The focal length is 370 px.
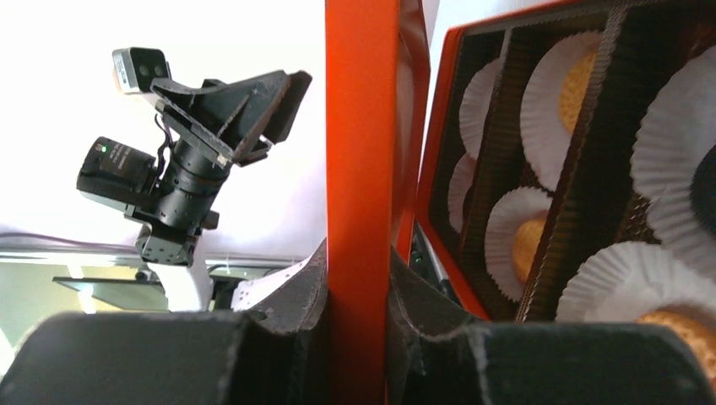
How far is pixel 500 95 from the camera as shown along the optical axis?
27.0cm

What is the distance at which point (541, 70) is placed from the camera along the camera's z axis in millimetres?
253

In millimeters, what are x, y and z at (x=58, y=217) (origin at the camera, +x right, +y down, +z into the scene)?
(-674, 33, 802)

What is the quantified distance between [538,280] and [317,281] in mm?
157

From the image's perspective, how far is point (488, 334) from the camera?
3.3 centimetres

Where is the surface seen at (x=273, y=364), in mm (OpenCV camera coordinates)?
(-11, 20, 45)

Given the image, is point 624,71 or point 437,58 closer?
point 624,71

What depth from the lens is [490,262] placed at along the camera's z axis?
0.986 feet

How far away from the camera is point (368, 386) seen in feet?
0.322

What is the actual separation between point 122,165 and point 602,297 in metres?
0.405

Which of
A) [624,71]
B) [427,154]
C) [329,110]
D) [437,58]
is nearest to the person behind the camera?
[329,110]

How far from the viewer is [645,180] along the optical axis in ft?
0.521

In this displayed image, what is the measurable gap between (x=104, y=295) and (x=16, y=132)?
0.368 metres

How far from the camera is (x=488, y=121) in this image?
28.0 cm

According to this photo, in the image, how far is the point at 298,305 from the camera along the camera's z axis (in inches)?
3.16

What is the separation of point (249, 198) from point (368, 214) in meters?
0.776

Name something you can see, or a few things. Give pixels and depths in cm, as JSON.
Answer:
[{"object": "orange lid", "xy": [360, 126], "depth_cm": 8.2}, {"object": "packed cookies", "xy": [577, 80], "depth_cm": 22.4}, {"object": "box", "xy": [437, 143], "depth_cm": 39.0}]

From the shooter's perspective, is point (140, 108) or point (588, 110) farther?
point (140, 108)
